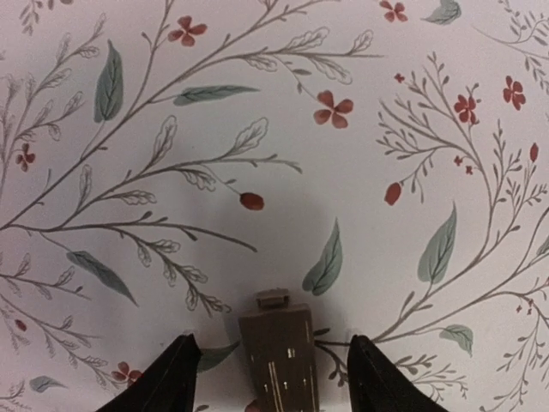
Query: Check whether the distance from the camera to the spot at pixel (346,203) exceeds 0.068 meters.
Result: Yes.
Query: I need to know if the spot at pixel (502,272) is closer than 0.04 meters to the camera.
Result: No.
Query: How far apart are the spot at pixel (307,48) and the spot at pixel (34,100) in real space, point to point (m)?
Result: 0.118 meters.
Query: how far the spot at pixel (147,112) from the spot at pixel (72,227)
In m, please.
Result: 0.054 meters.
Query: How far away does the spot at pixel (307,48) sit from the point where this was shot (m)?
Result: 0.096 meters.
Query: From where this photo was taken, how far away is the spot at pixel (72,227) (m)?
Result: 0.096 meters.
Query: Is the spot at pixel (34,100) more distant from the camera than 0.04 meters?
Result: Yes.
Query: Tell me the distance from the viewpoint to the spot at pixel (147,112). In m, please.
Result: 0.096 meters.
